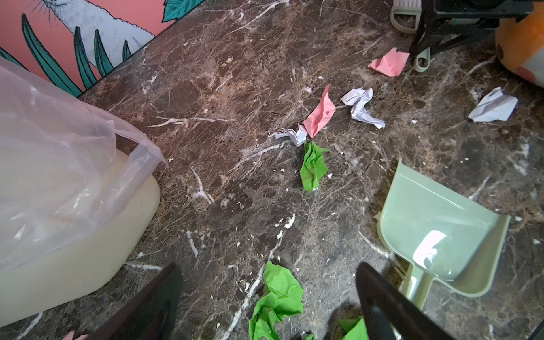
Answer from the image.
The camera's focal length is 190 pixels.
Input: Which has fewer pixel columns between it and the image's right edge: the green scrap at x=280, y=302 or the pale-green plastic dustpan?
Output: the pale-green plastic dustpan
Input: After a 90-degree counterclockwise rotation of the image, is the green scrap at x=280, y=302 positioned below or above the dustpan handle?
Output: below
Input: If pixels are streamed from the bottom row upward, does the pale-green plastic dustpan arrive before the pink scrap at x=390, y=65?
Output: yes
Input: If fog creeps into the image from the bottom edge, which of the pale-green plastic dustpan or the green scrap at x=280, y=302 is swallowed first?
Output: the green scrap
